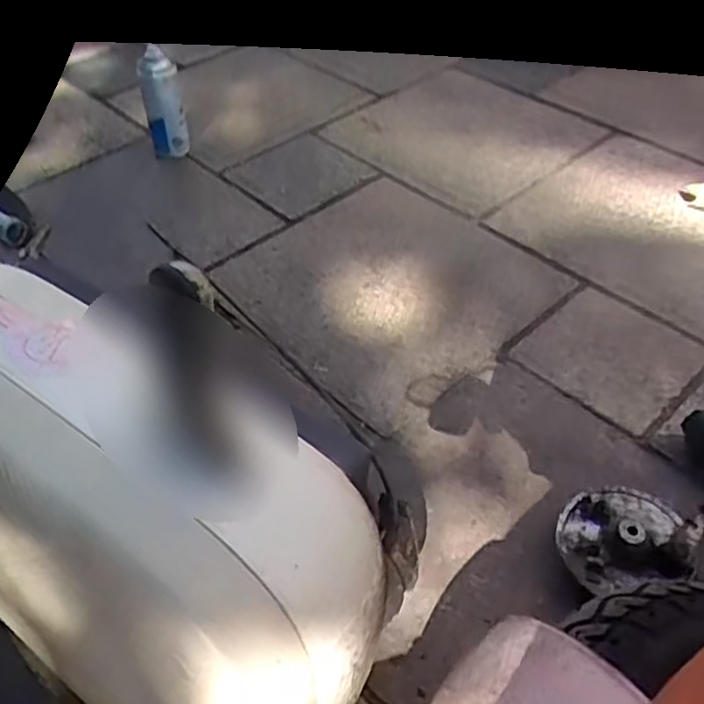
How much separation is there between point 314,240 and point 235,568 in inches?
28.61

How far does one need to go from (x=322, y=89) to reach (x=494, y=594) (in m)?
0.920

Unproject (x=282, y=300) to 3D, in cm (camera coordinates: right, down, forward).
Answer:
(-9.7, -7.1, 97.1)

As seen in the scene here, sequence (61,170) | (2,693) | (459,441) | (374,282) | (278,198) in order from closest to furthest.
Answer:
(2,693) → (459,441) → (374,282) → (278,198) → (61,170)

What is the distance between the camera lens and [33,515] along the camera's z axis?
0.418 m

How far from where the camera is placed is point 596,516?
687 millimetres

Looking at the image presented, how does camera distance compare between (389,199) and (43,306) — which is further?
(389,199)

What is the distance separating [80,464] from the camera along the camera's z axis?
1.369 feet

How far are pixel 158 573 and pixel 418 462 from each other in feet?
1.455

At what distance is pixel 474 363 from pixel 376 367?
4.94 inches

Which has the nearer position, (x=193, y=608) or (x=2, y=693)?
(x=193, y=608)

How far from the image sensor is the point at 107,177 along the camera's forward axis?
4.021 feet

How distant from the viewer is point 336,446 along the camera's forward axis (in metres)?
0.816

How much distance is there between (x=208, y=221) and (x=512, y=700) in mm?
895

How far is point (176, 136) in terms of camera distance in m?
1.225

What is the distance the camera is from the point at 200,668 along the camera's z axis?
1.225ft

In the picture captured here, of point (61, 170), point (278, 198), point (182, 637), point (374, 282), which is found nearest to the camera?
point (182, 637)

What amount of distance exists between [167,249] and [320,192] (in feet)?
0.911

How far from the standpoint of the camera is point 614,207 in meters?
1.096

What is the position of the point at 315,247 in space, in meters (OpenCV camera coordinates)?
(-0.054, -0.156, 1.039)

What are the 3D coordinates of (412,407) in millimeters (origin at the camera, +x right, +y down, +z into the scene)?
(73, 67, 836)

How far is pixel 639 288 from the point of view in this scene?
97.3cm

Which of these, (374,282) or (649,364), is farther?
(374,282)
